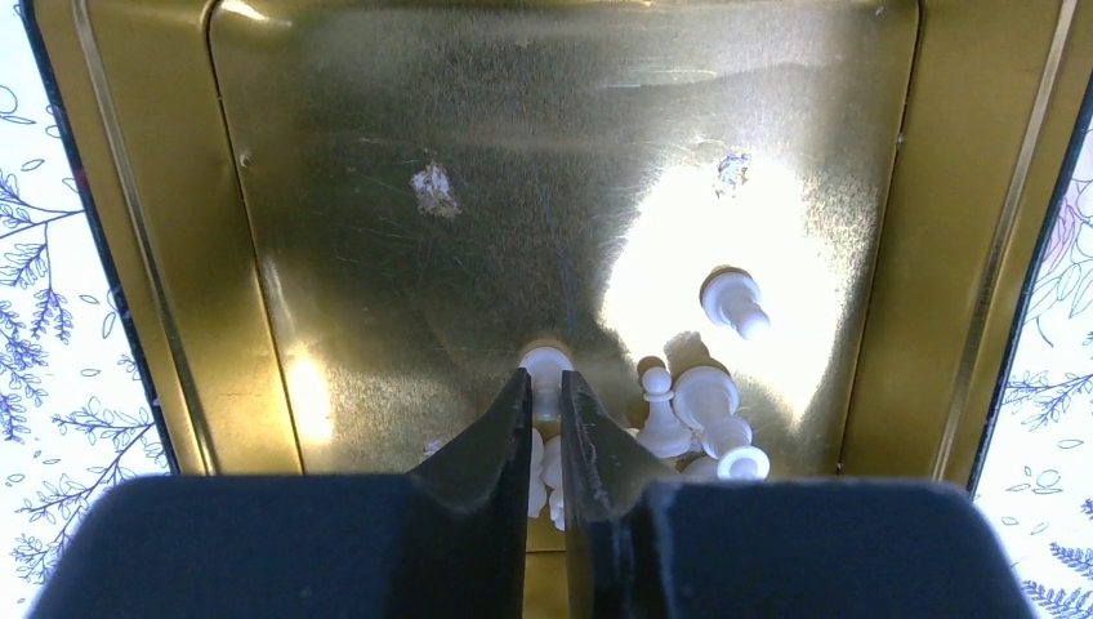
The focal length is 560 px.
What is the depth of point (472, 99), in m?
0.136
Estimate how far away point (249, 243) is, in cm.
14.5
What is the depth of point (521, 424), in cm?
10.4
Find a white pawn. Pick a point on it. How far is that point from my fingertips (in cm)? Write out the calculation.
Where the fingertips would meet: at (548, 384), depth ≈ 14.9 cm
White pawn: at (661, 437), depth ≈ 15.8 cm
Forward = object depth − fingertip depth = 15.8 − 14.9 = 0.9 cm
Right of the fingertips ≈ 3.2 cm
Down from the fingertips ≈ 1.6 cm
Distance = √(forward² + right² + down²) = √(0.9² + 3.2² + 1.6²) = 3.7 cm
